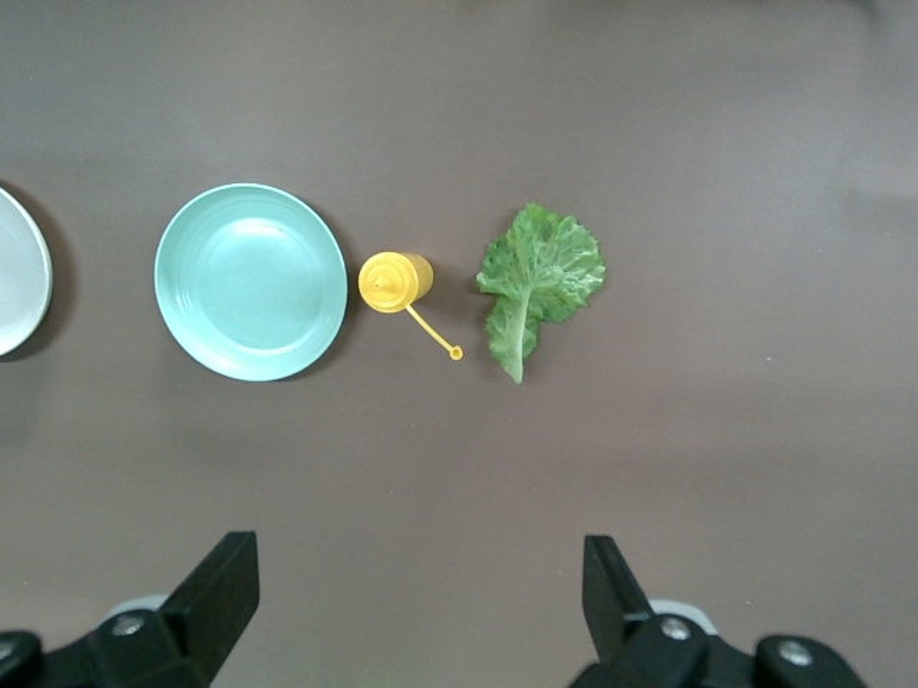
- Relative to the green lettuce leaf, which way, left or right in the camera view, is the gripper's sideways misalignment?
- left
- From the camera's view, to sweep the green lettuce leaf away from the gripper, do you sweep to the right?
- yes
